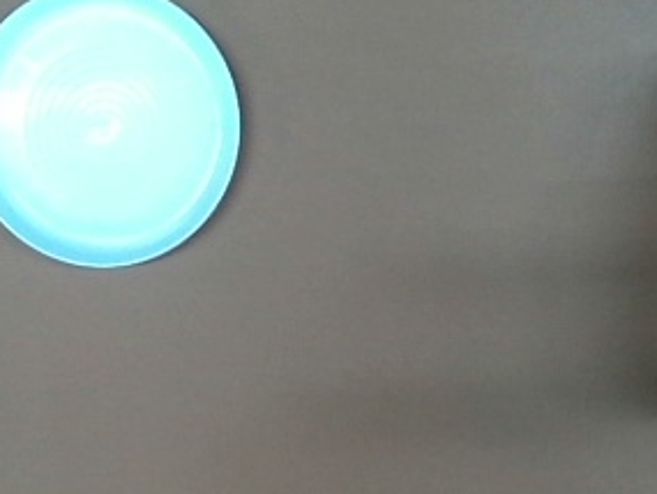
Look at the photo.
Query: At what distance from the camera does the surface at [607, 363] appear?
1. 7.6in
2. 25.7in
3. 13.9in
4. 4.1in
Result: 2.
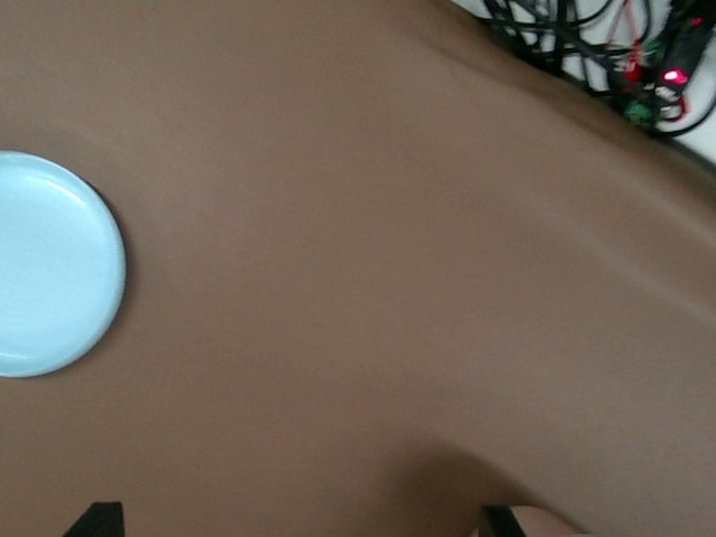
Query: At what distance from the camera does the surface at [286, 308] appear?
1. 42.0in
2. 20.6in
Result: 2.
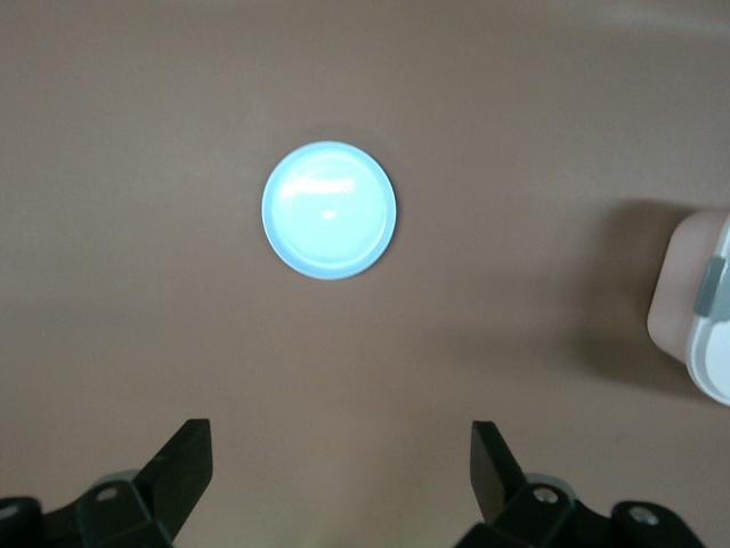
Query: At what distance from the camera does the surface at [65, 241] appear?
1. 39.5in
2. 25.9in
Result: 2.
